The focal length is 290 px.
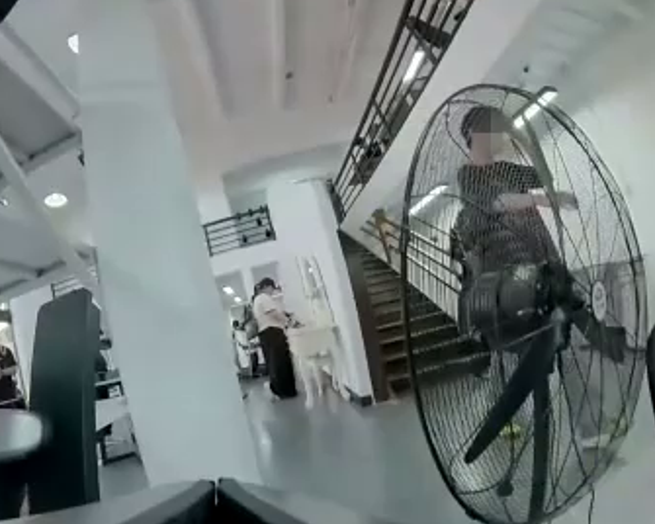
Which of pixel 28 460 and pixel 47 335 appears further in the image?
pixel 47 335

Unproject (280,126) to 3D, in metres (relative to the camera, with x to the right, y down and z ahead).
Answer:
(-0.895, -3.024, 6.523)

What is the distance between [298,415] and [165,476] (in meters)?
2.363

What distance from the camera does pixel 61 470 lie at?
8.3cm

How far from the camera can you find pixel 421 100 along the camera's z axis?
330.5 centimetres

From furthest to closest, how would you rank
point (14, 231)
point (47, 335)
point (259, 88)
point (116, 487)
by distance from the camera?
point (259, 88) → point (116, 487) → point (14, 231) → point (47, 335)

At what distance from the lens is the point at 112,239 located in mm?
531

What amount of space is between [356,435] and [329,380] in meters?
1.191

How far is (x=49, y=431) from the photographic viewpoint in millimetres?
93

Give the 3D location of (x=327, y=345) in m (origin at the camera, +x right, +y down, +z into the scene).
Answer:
(0.023, 0.835, 2.993)

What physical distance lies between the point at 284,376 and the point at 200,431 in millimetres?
2914

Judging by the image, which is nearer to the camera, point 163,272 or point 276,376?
point 163,272

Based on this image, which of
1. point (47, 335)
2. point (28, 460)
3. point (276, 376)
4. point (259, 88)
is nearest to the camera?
point (28, 460)

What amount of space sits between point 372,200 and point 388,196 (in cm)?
39.0

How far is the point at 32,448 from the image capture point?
0.259ft

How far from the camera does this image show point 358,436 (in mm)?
2034

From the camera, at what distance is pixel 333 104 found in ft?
22.530

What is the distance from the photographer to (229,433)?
528 millimetres

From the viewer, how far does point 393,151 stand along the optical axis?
4186 millimetres

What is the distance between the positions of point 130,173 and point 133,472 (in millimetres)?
2147

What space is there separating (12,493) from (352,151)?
19.438ft

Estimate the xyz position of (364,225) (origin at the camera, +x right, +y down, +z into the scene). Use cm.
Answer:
(67.4, -65.4, 566.5)

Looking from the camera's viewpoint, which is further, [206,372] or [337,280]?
[337,280]
